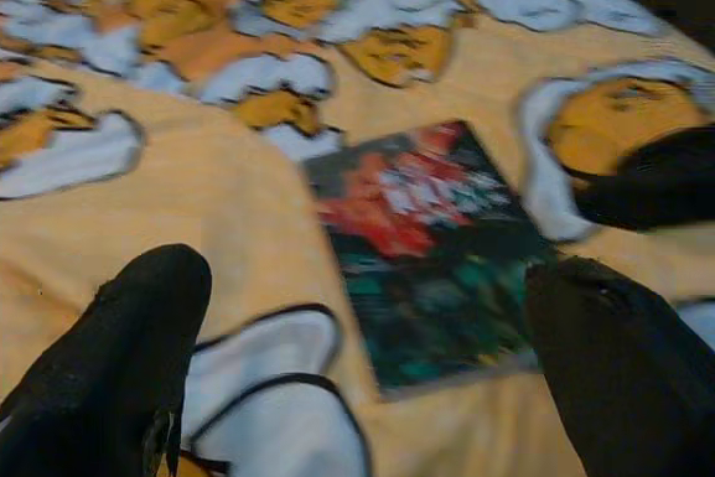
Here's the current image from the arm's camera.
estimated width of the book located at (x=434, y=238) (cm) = 13.3
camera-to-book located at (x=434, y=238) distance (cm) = 33.8
